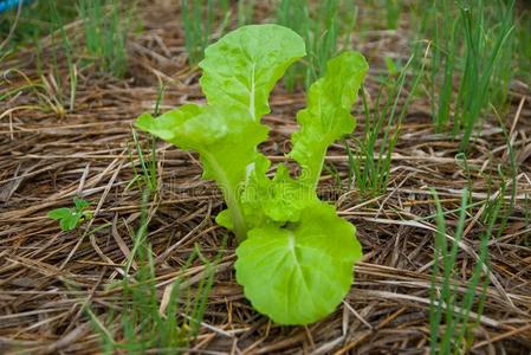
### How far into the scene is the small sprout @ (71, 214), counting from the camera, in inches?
23.6 inches.

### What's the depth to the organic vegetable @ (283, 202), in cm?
56.0 centimeters.

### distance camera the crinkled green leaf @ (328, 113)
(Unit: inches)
23.0 inches.

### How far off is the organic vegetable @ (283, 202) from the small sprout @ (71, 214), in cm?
14.6 centimeters.

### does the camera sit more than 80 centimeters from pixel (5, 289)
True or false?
False.

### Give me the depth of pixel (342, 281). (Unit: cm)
50.6 centimeters.

